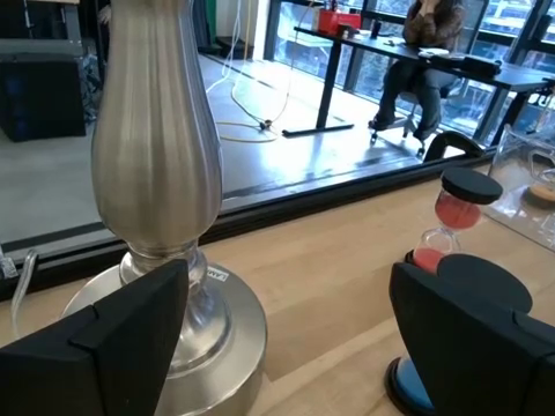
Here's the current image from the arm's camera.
Question: The gripper needs to line up with the red-sand hourglass at <472, 190>; what side-to-side move does that take (mm)?
Answer: right by 158

Question: Along the gripper's pointing direction, would the red-sand hourglass at <472, 190> lie beyond a 100 mm advance?
Answer: Yes

